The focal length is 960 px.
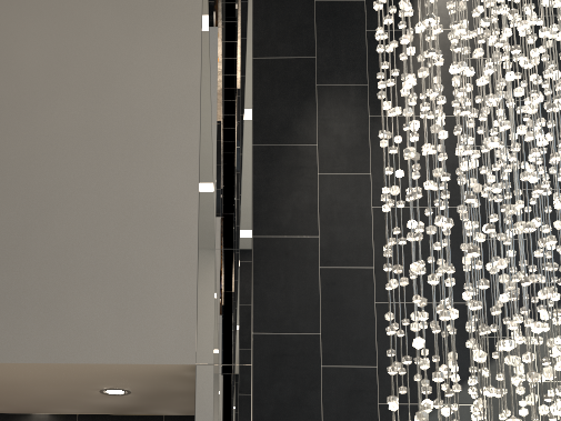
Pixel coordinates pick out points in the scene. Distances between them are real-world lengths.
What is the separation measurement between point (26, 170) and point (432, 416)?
2.63 metres

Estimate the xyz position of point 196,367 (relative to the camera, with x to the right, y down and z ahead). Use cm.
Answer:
(-44, 83, 503)

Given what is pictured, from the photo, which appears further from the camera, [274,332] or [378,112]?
[378,112]

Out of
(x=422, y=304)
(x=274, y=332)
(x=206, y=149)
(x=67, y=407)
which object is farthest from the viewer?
(x=67, y=407)

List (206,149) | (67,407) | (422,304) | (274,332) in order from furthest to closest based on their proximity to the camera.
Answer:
(67,407) > (206,149) > (274,332) > (422,304)

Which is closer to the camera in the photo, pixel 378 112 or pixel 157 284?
pixel 157 284

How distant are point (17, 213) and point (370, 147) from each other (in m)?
2.02

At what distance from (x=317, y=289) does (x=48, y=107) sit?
6.20 feet

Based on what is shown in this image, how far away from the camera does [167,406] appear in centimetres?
595

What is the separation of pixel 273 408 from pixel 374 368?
1.90ft

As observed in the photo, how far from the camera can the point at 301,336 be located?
16.8ft

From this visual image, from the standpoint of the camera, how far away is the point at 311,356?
508cm

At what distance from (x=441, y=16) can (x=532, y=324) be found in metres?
2.86

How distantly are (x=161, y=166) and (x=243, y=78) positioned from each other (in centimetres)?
72

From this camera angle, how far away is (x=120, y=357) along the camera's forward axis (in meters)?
5.03

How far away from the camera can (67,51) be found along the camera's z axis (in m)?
5.77

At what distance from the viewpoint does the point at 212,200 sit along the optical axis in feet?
17.8

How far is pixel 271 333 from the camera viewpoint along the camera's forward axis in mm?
5126

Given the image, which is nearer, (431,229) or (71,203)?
(431,229)

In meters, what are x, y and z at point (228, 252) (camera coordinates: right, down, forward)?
(-0.29, 0.23, 5.30)

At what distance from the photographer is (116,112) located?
18.4 feet

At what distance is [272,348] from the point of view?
5.09m

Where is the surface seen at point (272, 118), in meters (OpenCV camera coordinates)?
(-0.05, -0.51, 5.65)
